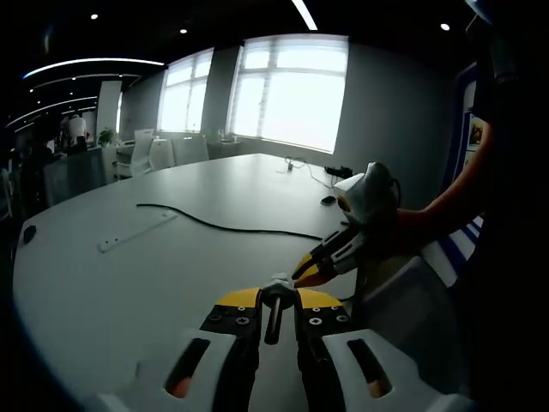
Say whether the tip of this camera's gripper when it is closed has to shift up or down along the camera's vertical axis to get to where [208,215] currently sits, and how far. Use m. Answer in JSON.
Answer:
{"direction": "up", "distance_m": 0.034}

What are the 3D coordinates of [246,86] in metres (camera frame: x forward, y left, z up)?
(2.581, 0.530, 2.088)

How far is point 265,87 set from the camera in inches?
96.37

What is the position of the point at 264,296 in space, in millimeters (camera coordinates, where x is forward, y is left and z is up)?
(110, 9, -59)

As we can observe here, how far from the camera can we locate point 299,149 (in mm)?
2436

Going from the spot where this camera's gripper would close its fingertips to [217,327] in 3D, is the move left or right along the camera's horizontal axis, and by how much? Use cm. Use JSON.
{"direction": "left", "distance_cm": 3.1}

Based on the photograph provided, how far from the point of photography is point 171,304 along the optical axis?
261 mm

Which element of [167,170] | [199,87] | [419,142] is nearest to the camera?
[167,170]

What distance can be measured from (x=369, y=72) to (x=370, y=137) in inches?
36.11

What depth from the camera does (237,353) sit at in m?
0.05

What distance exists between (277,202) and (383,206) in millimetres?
612

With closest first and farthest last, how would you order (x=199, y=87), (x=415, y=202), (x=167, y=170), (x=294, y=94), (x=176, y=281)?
(x=176, y=281) < (x=167, y=170) < (x=415, y=202) < (x=294, y=94) < (x=199, y=87)

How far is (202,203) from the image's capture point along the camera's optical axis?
66.3cm

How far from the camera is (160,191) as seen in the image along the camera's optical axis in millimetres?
706

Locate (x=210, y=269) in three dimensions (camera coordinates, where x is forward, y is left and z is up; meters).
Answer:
(0.369, 0.149, -0.138)

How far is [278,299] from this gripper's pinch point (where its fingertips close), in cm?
1.0

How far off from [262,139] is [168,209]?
2.35m

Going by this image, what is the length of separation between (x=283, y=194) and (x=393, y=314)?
732 millimetres

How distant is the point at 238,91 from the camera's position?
2.68 m

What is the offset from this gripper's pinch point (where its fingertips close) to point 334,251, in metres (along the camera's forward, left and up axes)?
(0.149, -0.084, -0.009)

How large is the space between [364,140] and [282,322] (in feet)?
7.48

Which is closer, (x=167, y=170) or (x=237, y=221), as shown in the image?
(x=237, y=221)

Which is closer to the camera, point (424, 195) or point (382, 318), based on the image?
point (382, 318)

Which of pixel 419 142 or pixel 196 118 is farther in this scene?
pixel 196 118

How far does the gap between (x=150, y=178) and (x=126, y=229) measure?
0.57 metres

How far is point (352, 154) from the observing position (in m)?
2.12

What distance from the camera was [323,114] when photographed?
221.8cm
